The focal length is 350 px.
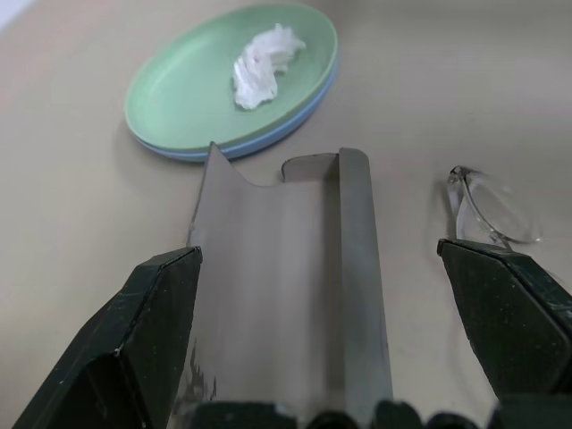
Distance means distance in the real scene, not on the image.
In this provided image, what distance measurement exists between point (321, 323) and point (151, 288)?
0.14 metres

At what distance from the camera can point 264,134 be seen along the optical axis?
267 mm

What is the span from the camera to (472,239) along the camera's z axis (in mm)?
201

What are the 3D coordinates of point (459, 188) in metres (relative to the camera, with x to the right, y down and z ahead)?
(0.111, -0.018, 0.224)

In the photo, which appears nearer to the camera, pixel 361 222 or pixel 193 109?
pixel 361 222

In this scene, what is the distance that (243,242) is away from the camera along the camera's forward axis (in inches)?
9.43

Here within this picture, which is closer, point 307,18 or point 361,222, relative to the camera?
point 361,222

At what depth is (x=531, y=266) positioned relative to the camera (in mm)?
73

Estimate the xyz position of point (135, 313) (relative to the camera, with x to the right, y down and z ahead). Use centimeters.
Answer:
(-2.8, 1.8, 6.4)

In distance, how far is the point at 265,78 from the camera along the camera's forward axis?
0.32 m

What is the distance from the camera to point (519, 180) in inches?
8.57

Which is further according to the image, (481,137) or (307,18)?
(307,18)

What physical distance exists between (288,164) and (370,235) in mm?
88

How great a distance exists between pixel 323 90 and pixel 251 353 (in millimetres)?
201

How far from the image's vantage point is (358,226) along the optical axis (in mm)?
205

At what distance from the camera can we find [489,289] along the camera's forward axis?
0.259 ft

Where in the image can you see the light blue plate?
(282, 133)

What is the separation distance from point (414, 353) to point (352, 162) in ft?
0.39
